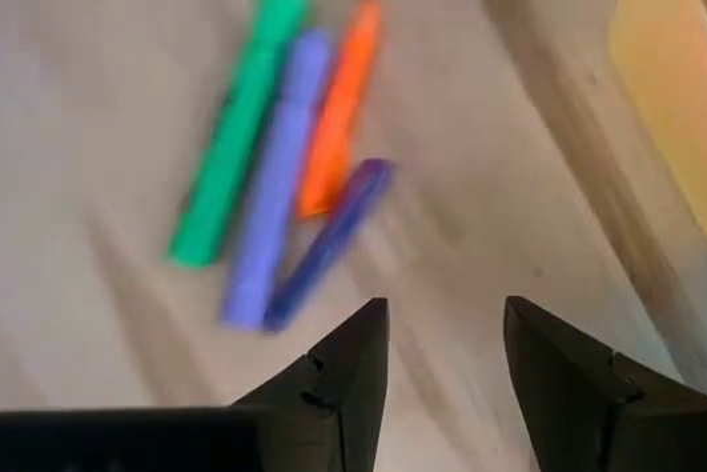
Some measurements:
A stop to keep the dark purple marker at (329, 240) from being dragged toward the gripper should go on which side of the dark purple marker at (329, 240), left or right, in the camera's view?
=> Right.
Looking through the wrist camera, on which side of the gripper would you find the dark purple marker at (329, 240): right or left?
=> Left.
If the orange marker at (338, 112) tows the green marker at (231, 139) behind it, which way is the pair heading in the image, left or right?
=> Right.
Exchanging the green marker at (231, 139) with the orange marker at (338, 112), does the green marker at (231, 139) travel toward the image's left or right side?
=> Right.
